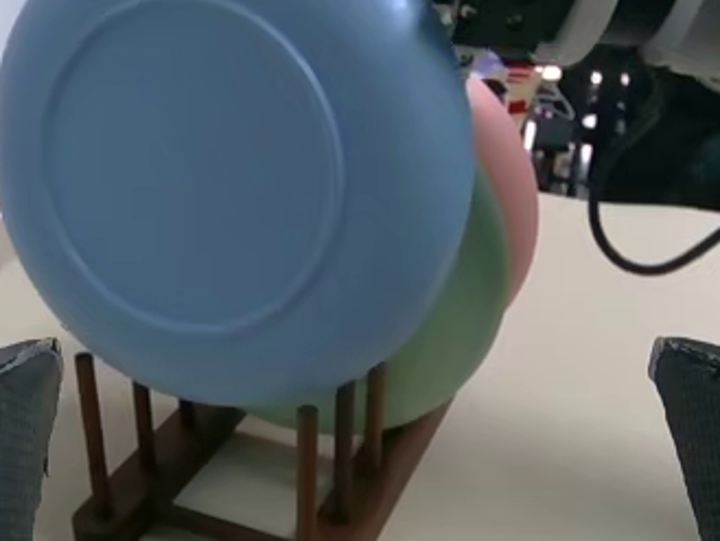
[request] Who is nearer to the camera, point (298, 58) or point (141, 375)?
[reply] point (298, 58)
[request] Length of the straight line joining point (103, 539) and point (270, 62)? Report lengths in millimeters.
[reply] 211
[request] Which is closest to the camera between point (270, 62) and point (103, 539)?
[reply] point (270, 62)
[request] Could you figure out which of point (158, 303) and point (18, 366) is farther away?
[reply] point (158, 303)
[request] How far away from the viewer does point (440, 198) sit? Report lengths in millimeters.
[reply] 267
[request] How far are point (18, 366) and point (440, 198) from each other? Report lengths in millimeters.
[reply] 194
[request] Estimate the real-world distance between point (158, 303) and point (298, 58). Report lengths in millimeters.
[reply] 96
